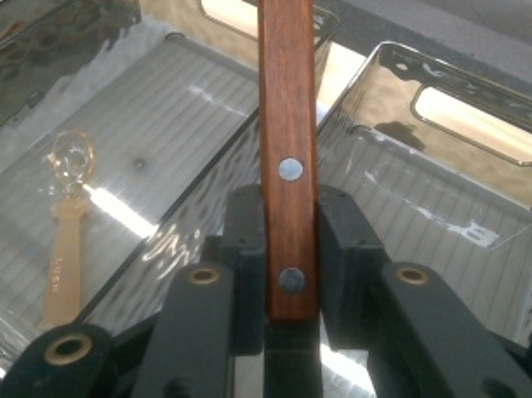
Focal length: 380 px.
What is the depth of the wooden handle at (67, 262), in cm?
21.7
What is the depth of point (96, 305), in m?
0.15
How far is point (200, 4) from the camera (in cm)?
30.5
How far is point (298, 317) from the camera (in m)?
0.08
